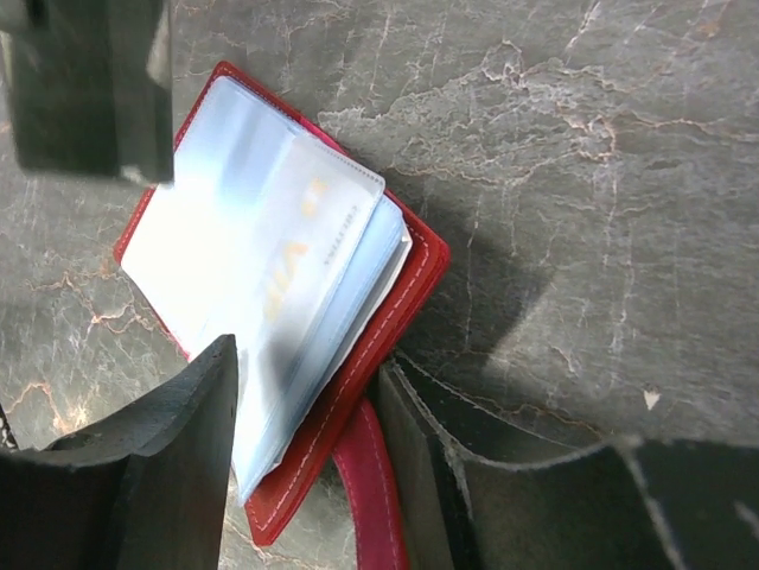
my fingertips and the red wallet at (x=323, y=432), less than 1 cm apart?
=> no
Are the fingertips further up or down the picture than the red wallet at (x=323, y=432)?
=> up
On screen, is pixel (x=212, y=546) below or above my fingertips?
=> below
